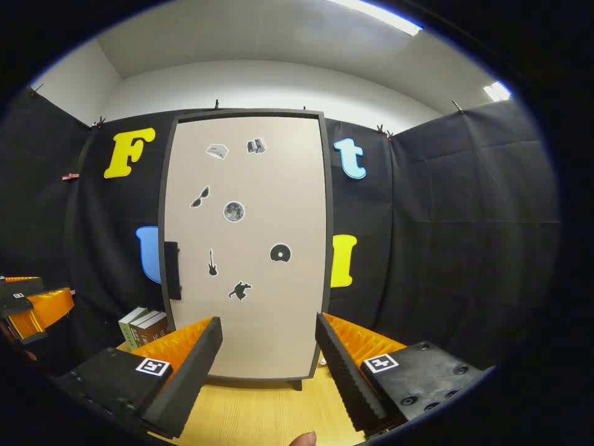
- How far from the spot at pixel <176, 120> is the cabinet door near <245, 248>?
a) 43.2 in b) 25.4 in c) 15.0 in
- c
- Farther one, the cabinet door near <245, 248> or the spot at pixel <148, 109>?
a) the spot at pixel <148, 109> b) the cabinet door near <245, 248>
- a
- What is the direct line distance between the spot at pixel <202, 288> and the spot at pixel <421, 266>?
a) 4.6 in b) 36.4 in c) 9.1 in d) 18.2 in
- b
- How far back from the lens is the spot at pixel <354, 184>?
a) 71.4 in b) 37.1 in
- b
- What is the depth value of the spot at pixel <176, 120>?
a) 59.9 in b) 22.3 in c) 36.6 in d) 13.7 in
- d
- Give the depth of the spot at pixel <421, 266> relative to the camera.
a) 16.3 in b) 31.5 in
- b
- What's the distance to the spot at pixel <266, 166> from the camera position?
a) 29.3 in b) 3.6 in c) 14.5 in d) 7.2 in
- c
